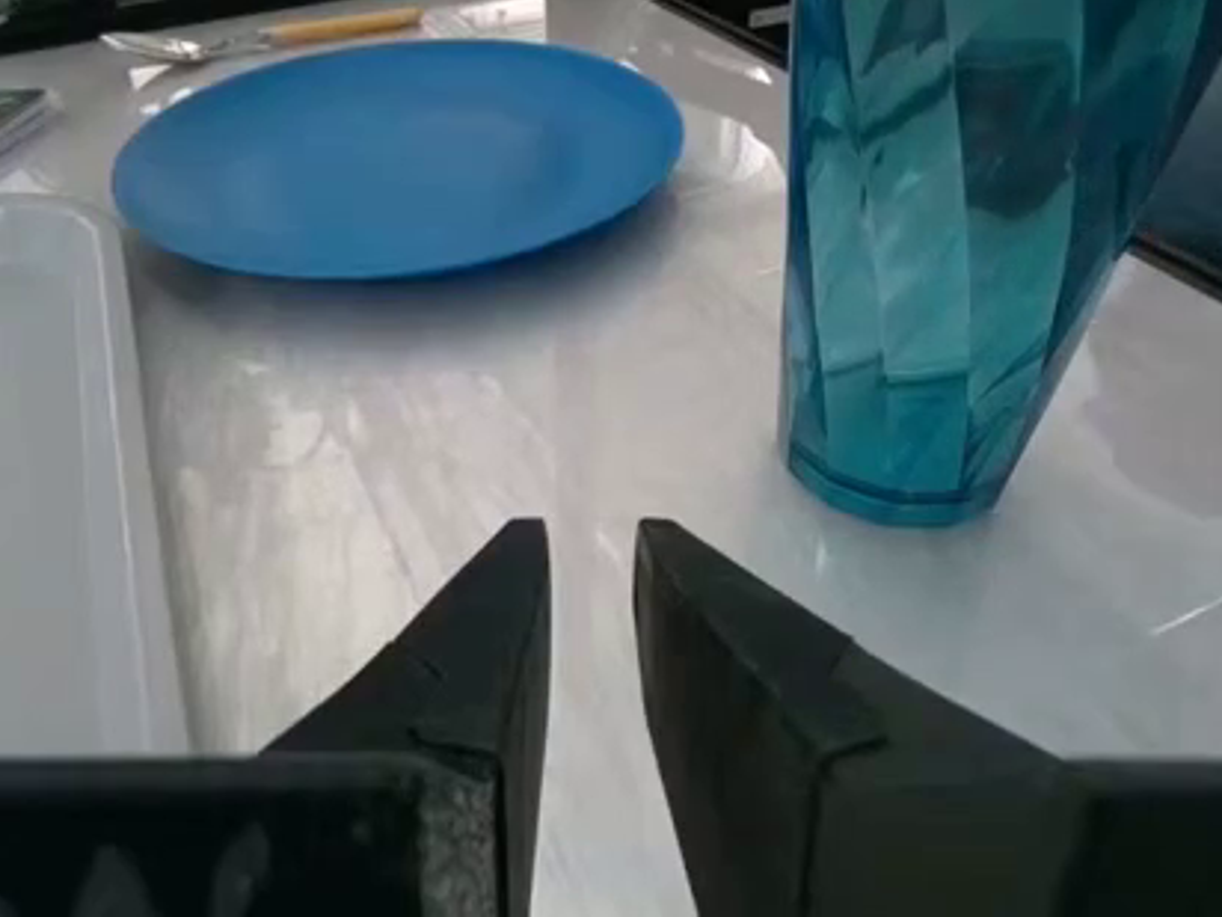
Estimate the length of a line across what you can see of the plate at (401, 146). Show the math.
True size ~ 25.1 cm
Edge pixels: (113, 186), (683, 134)
Size in the image = sqrt((683 - 113)**2 + (186 - 134)**2) = 572 px
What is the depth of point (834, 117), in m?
0.205
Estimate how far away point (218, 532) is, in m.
0.281
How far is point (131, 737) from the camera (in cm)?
23.0
